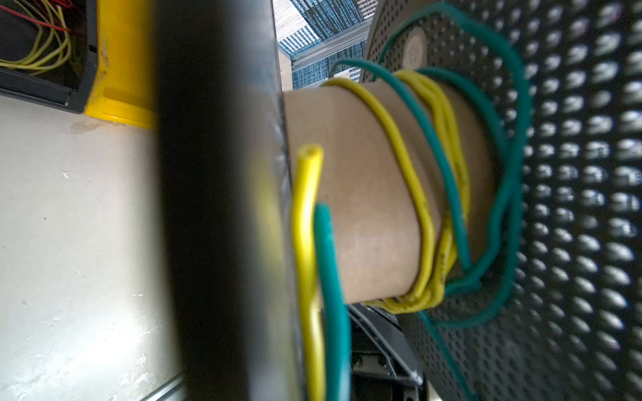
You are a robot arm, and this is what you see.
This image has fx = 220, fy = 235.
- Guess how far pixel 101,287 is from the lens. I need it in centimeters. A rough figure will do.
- About 31 cm from the camera.
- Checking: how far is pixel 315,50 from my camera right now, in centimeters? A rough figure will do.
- Approximately 76 cm.
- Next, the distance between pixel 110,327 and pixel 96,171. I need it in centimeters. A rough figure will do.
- Roughly 20 cm.
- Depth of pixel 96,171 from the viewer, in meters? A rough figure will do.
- Approximately 0.31 m.
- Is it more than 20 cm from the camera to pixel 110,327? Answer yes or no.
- Yes
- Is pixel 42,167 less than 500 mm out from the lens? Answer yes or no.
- Yes
